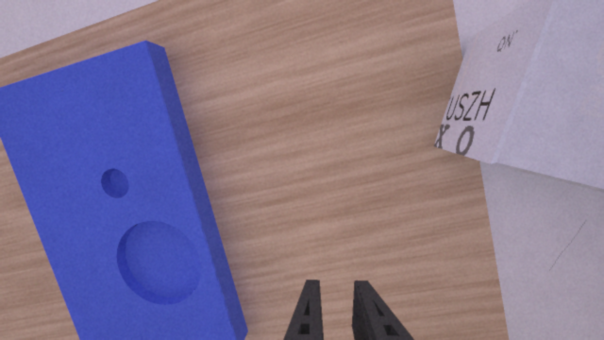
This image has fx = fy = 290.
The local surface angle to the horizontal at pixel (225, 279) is 90°.
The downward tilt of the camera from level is 77°.
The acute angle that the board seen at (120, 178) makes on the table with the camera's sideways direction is 76°.
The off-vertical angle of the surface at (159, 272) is 90°.
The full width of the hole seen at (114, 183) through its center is 13 millimetres.
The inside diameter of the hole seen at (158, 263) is 42 millimetres.
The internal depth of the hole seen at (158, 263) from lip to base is 6 millimetres.
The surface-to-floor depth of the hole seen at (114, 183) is 5 millimetres.
